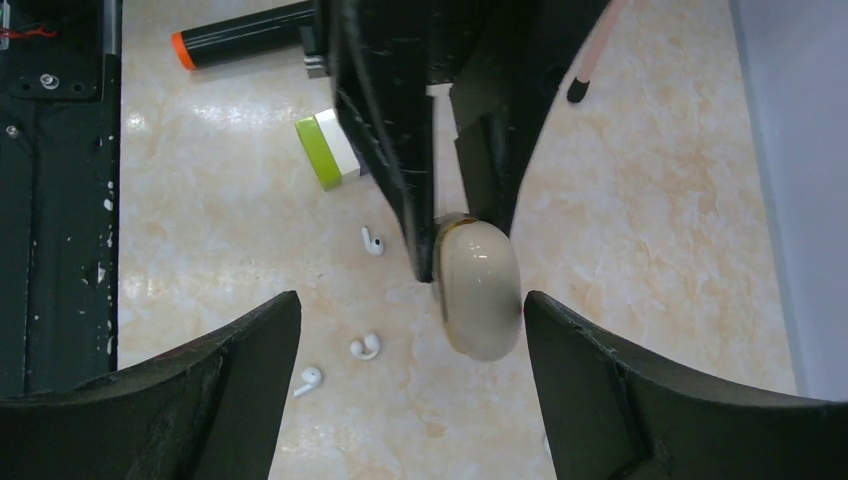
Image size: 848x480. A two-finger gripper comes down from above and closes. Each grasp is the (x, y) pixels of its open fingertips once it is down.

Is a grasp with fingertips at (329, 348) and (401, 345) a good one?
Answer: Yes

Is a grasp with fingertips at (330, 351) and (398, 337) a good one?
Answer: Yes

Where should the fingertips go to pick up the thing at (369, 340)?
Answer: [[361, 319], [372, 373]]

